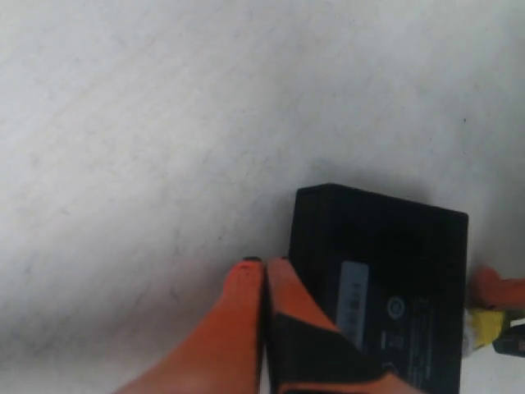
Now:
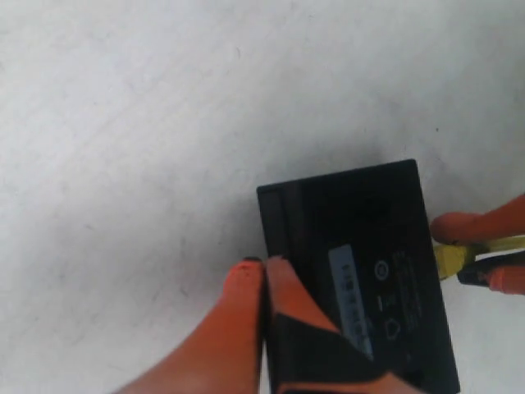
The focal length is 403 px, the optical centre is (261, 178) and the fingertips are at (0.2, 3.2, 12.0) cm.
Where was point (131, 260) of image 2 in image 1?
[114, 254]
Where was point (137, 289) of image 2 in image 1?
[118, 288]
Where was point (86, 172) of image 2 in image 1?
[63, 144]
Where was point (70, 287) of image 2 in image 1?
[37, 284]
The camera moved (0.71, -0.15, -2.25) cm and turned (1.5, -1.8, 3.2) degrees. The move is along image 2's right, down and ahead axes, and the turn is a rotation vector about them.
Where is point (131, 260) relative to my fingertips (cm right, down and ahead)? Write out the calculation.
Match in image 1: (114, 254)
Lens distortion: small
Without the rotation = (114, 254) rotated by (-1.5, 1.8, -3.2) degrees = (132, 272)
Parallax in y = 272 - 260 = 12 px
Pixels from centre = 272 - 178 = 94 px
Depth = (focal length × move down - pixels from centre × move ahead) / parallax = (403 × (-0.15) - 94 × (-2.25)) / 12 = (-60.45 - (-211.5)) / 12 = 151.05 / 12 = 12.6 cm
Right of the camera = (x - centre x) × depth / focal length = (131 - 261) × 12.6 / 403 = -4.1 cm
Down from the camera = (y - centre y) × depth / focal length = (260 - 178) × 12.6 / 403 = 2.6 cm
Offset = (right, down, depth) - fingertips = (-4.1, 2.6, 12.6) - (0.2, 3.2, 12.0) = (-4.3, -0.6, 0.6) cm
If I closed now, would that point be between the fingertips? maybe
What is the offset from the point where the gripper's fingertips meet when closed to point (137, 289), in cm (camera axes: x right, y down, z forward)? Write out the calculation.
Match in image 1: (118, 288)
Lens distortion: small
Without the rotation = (118, 288) rotated by (-1.5, 1.8, -3.2) degrees = (138, 306)
Parallax in y = 306 - 289 = 17 px
Pixels from centre = 306 - 178 = 128 px
Depth = (focal length × move down - pixels from centre × move ahead) / parallax = (403 × (-0.15) - 128 × (-2.25)) / 17 = (-60.45 - (-288)) / 17 = 227.55 / 17 = 13.4 cm
Right of the camera = (x - centre x) × depth / focal length = (137 - 261) × 13.4 / 403 = -4.1 cm
Down from the camera = (y - centre y) × depth / focal length = (289 - 178) × 13.4 / 403 = 3.7 cm
Offset = (right, down, depth) - fingertips = (-4.1, 3.7, 13.4) - (0.2, 3.2, 12.0) = (-4.3, 0.5, 1.4) cm
If I closed now, would that point be between the fingertips? maybe
